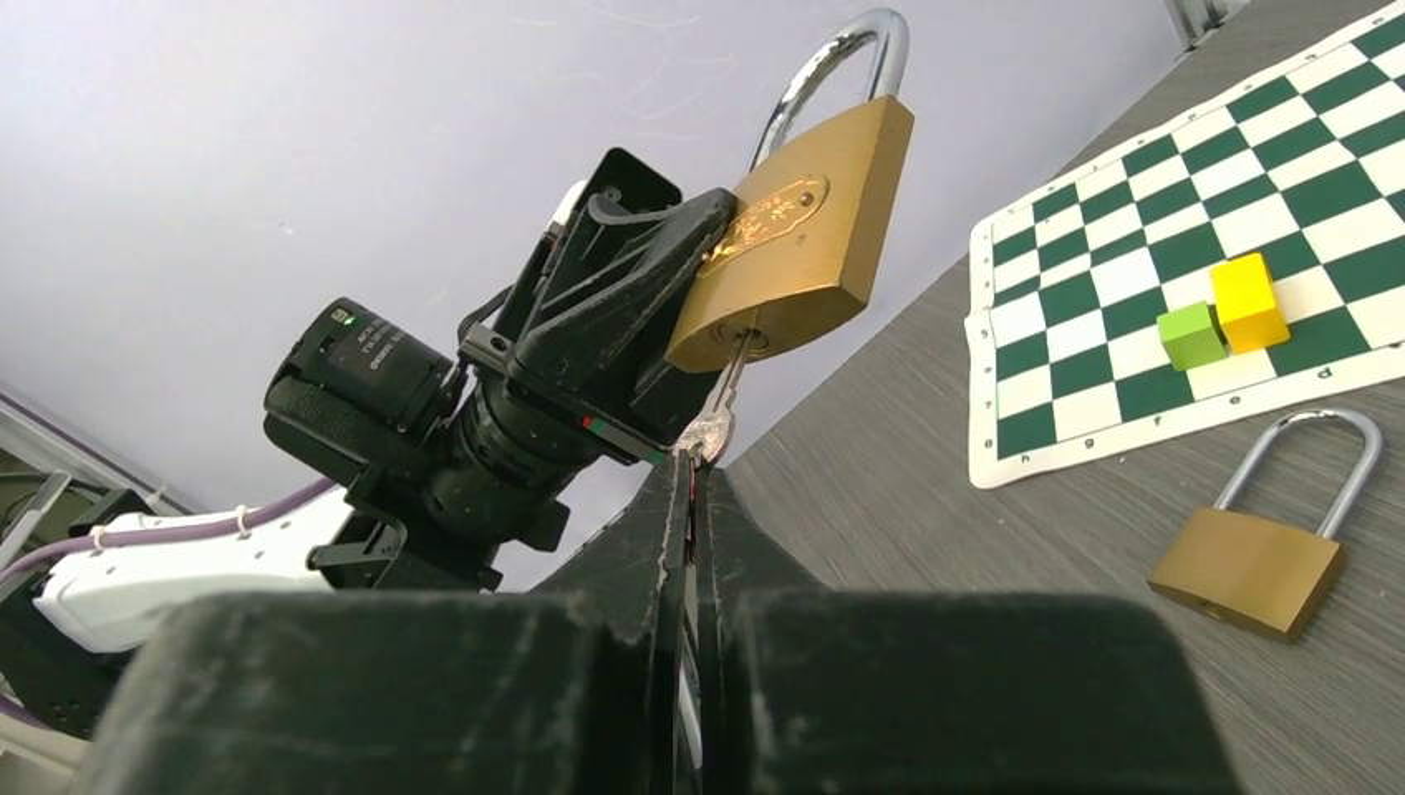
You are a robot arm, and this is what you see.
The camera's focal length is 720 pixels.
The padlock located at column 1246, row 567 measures 0.056 m across.
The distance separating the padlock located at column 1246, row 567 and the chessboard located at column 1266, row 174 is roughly 0.304 m.
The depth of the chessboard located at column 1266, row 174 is 0.461 m.
